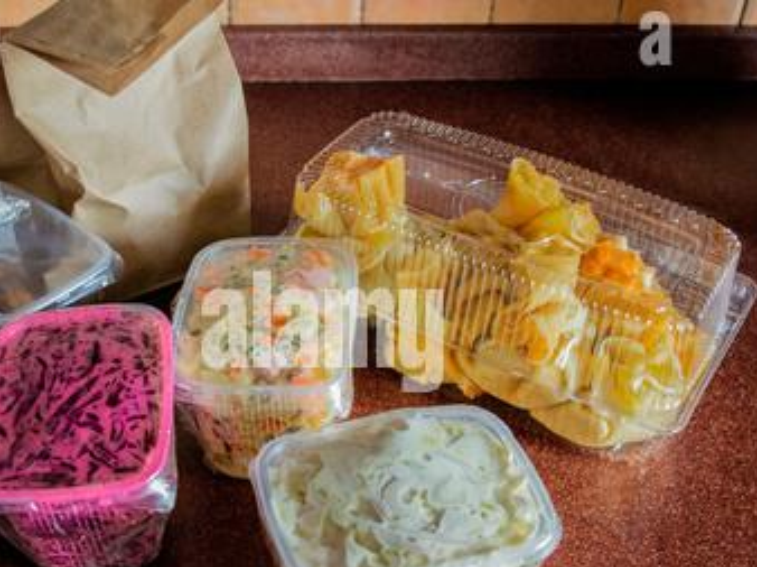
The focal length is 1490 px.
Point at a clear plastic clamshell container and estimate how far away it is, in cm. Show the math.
Pixel: (531, 274)
Endpoints: (307, 166), (715, 364)
Span in the image = sqrt((715 - 307)^2 + (364 - 166)^2) = 454 px
True span: about 23.2 cm
Depth = focal length * true span / span in the image = 1490 * 23.2 / 454 = 76.1 cm
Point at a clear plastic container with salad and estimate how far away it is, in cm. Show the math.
Pixel: (402, 530)
Endpoints: (276, 559), (549, 500)
Span in the image = sqrt((549 - 276)^2 + (559 - 500)^2) = 279 px
True span: about 11.9 cm
Depth = focal length * true span / span in the image = 1490 * 11.9 / 279 = 63.6 cm
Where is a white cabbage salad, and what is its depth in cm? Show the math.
Pixel: (402, 498)
Endpoints: (276, 512), (527, 485)
Span in the image = sqrt((527 - 276)^2 + (512 - 485)^2) = 252 px
True span: about 10.8 cm
Depth = focal length * true span / span in the image = 1490 * 10.8 / 252 = 63.9 cm
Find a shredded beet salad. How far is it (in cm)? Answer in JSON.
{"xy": [72, 404], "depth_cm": 66.8}
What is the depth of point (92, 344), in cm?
69.8
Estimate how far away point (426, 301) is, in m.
0.766
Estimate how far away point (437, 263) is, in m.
0.765
